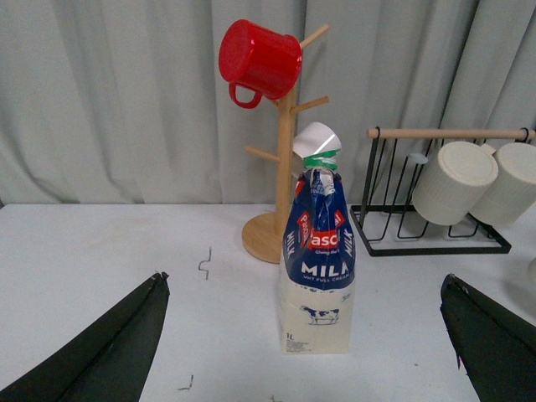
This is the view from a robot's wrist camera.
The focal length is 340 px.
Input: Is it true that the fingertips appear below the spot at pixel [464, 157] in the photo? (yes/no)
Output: yes
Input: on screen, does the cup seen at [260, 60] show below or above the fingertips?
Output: above
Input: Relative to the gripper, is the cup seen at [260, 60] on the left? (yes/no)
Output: yes
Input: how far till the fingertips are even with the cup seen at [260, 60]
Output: 12 inches
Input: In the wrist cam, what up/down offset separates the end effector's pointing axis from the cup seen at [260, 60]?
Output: up: 1 inch
